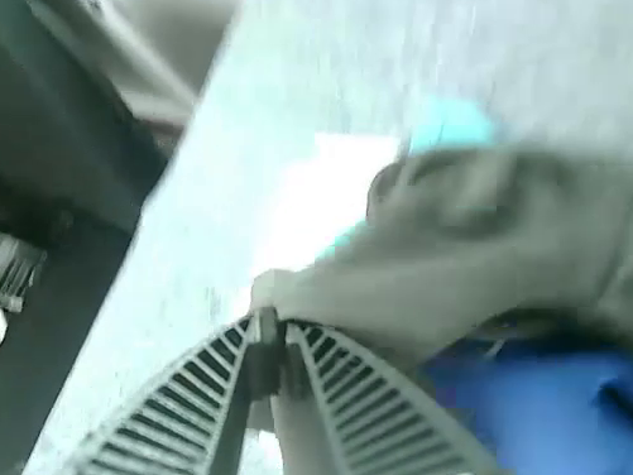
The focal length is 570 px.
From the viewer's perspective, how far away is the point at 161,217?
456 millimetres

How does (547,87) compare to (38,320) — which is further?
(38,320)

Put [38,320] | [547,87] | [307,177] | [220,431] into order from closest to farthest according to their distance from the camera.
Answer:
[220,431], [547,87], [307,177], [38,320]

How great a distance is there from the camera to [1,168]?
71.4cm

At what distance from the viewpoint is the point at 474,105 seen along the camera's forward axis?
36.2 cm

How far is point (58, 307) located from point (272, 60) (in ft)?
1.985

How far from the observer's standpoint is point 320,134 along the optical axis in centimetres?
41.1

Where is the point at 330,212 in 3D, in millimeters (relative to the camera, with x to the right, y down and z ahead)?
(9, -16, 378)

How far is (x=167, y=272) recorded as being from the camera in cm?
43.2

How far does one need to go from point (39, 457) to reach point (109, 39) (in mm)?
885

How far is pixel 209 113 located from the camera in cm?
47.2

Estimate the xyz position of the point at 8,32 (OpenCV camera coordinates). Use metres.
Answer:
(-0.274, -0.182, 0.504)

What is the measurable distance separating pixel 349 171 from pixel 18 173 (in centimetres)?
50.5

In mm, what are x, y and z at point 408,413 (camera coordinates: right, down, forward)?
(15, 29, 94)

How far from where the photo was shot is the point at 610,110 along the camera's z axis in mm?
322

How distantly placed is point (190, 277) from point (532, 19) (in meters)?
0.291

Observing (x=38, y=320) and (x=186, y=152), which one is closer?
(x=186, y=152)

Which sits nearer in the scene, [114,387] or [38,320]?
[114,387]

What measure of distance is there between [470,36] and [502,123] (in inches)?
2.83

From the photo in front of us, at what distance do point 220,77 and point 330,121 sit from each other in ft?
0.415

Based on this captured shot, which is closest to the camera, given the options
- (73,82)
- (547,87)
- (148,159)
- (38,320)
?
(547,87)

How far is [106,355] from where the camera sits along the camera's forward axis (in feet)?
1.413

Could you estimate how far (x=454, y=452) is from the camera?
0.085 meters
